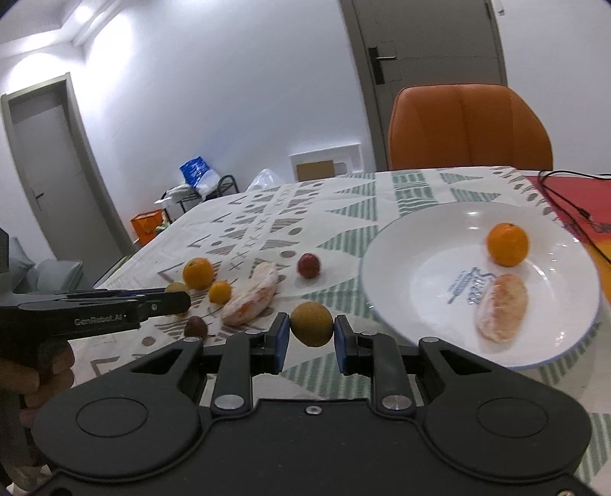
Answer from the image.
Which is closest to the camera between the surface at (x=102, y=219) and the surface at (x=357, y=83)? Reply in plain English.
That would be the surface at (x=357, y=83).

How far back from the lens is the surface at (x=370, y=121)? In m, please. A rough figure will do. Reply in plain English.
Depth: 1.5 metres.

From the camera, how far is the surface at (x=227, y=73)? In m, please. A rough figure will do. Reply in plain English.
Maybe 1.5 metres.

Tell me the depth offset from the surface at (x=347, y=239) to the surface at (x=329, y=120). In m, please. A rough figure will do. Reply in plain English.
The surface at (x=329, y=120) sits 1.3 metres further back.

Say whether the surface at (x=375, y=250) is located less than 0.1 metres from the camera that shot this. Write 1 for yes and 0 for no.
0

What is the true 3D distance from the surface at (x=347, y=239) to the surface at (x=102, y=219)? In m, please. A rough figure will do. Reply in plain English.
Looks like 2.9 metres.

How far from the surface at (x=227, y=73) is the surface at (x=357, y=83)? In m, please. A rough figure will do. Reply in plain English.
Best guess: 0.8 metres.

